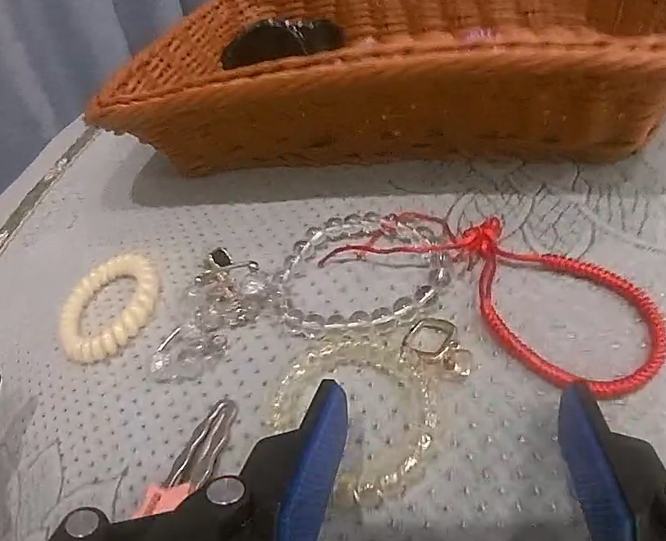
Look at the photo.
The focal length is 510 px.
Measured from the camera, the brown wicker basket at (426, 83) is 6.2 in away.
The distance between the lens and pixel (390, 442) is 5.1 in.
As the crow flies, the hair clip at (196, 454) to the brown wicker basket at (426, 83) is 5.5 in.
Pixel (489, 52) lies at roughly 5.5 in from the camera.
